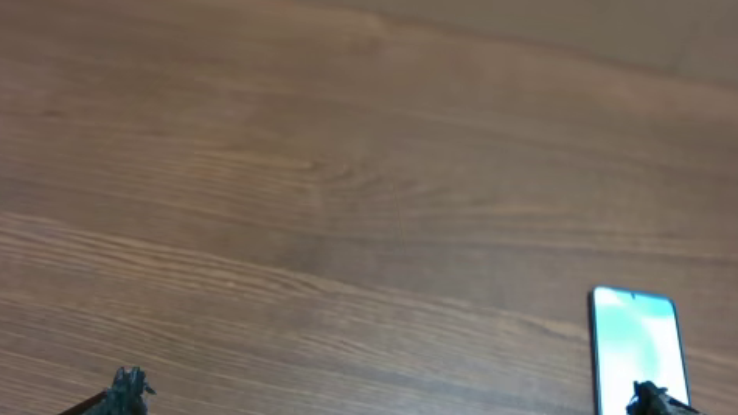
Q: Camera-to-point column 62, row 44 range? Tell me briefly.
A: Estimated at 581 mm.
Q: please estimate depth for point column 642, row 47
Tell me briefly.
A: Roughly 614 mm from the viewpoint.
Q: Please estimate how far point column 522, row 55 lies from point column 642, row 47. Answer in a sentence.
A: It's about 147 mm.
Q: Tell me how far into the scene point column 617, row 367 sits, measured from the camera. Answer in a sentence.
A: The camera is 397 mm from point column 617, row 367.
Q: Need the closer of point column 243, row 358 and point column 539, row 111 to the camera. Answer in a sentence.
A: The nearer one is point column 243, row 358.
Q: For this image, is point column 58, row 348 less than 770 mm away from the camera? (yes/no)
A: yes
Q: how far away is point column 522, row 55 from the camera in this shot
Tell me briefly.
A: Roughly 627 mm.
